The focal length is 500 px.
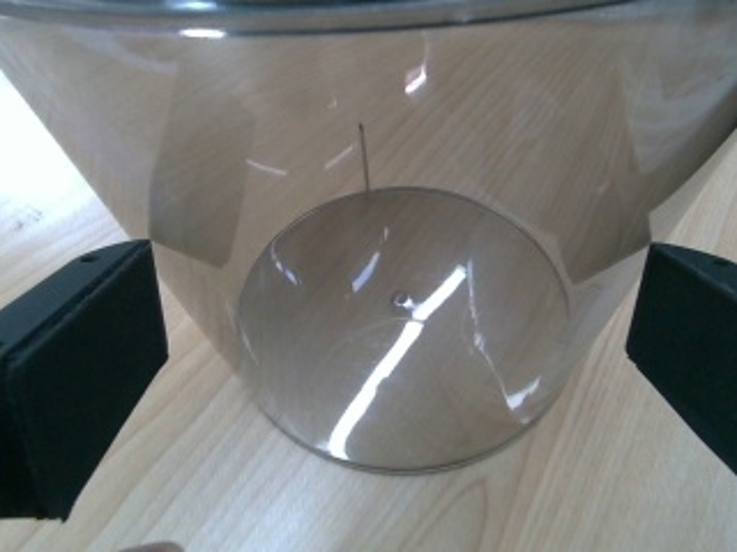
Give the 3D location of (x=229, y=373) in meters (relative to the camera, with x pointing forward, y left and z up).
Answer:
(0.201, 0.056, -0.039)

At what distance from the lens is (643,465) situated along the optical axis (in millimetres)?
167

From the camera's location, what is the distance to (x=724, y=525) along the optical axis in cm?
15.5

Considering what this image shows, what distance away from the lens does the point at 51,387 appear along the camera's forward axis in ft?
0.206

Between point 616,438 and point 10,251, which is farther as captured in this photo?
point 10,251

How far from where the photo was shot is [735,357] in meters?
0.069

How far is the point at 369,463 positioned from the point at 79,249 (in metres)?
0.185

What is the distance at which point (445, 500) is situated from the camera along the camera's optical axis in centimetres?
16.5

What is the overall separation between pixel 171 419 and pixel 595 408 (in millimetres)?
158

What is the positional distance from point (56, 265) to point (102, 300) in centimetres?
20.6

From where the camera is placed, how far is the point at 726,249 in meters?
0.221

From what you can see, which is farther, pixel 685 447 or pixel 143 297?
pixel 685 447

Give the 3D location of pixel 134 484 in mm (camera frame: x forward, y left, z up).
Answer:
(176, 83, -74)

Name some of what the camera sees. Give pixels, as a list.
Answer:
- clear container [388,334]

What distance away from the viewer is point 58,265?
0.803ft

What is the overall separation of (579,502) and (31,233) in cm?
28.1

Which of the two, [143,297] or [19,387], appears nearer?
[19,387]

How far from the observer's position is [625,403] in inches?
7.13
